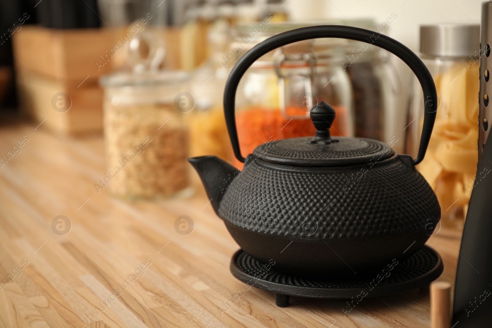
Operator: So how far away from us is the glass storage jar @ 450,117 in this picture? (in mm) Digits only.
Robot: 722
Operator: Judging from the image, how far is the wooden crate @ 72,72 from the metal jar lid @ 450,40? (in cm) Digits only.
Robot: 70.3
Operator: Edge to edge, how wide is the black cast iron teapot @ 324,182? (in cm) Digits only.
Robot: 17.4
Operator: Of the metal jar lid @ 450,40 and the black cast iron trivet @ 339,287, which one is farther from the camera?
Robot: metal jar lid
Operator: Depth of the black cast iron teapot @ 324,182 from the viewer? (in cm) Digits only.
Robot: 56.8
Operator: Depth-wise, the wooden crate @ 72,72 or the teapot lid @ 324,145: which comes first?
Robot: teapot lid
